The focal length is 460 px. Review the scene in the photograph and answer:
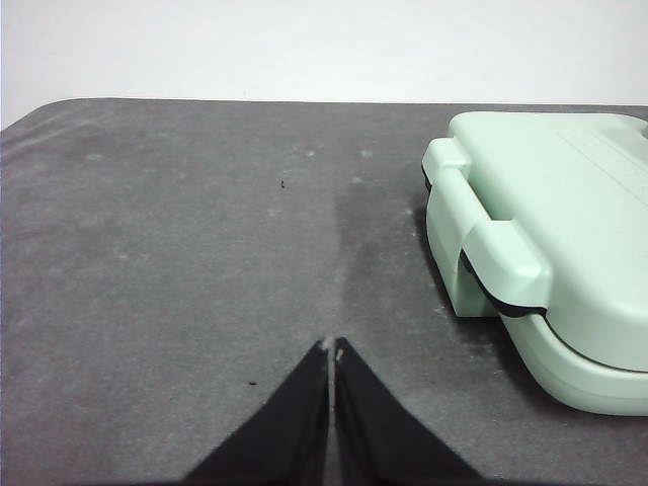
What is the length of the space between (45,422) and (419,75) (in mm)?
624

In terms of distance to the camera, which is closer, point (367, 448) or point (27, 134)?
point (367, 448)

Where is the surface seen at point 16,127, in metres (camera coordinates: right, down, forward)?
(-0.395, -0.146, 0.579)

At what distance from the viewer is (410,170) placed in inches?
19.20

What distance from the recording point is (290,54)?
65.4 cm

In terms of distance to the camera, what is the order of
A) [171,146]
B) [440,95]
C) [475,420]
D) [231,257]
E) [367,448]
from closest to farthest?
[367,448] < [475,420] < [231,257] < [171,146] < [440,95]

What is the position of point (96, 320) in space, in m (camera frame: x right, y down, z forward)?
(-0.149, 0.049, 0.293)

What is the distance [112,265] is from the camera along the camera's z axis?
34.2cm

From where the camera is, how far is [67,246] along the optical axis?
361mm

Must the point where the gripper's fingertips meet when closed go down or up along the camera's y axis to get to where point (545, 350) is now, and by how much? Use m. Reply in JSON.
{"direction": "down", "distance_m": 0.021}

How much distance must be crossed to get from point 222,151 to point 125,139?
0.125 meters

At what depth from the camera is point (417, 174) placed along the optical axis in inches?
18.93

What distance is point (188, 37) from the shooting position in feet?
2.090

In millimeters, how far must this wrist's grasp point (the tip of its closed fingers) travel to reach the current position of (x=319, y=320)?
175

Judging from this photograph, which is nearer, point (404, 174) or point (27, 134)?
point (404, 174)

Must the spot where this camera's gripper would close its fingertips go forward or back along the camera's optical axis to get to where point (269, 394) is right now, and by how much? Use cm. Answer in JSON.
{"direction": "forward", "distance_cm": 12.7}

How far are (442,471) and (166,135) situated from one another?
56.3 centimetres

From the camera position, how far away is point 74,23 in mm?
621

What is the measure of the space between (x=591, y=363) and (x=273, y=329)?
6.83 inches

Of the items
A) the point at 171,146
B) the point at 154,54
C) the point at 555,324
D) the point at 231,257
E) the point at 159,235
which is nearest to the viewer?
the point at 555,324

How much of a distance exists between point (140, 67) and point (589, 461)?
2.250ft

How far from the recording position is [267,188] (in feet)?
1.467

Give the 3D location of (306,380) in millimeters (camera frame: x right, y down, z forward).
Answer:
(-5, 29, 96)

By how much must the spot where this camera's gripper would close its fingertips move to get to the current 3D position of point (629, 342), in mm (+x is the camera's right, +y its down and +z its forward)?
(123, 12, 69)

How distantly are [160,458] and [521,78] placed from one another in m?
0.689

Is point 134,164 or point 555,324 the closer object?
point 555,324

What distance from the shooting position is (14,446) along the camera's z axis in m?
0.222
